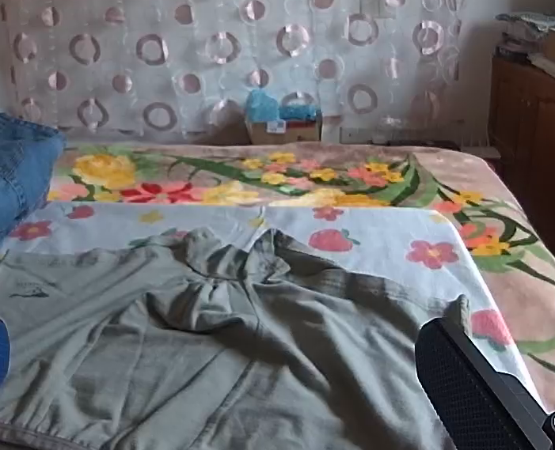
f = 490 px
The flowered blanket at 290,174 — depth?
about 1426 millimeters

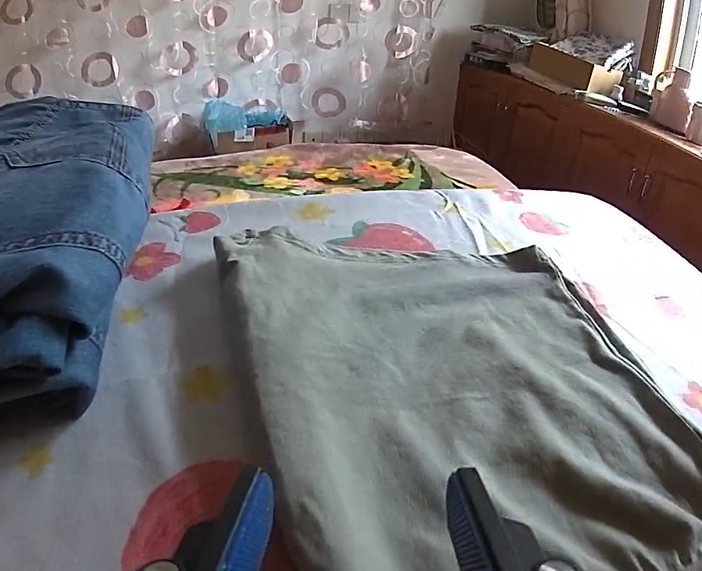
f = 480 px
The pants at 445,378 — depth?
about 240 millimeters

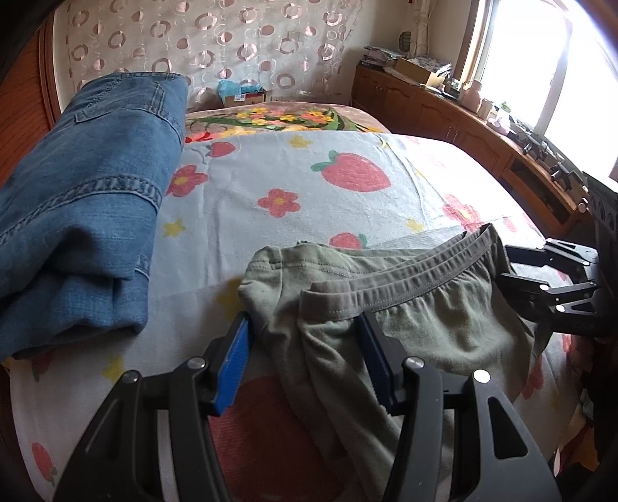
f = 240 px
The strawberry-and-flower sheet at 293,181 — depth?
about 211 millimeters

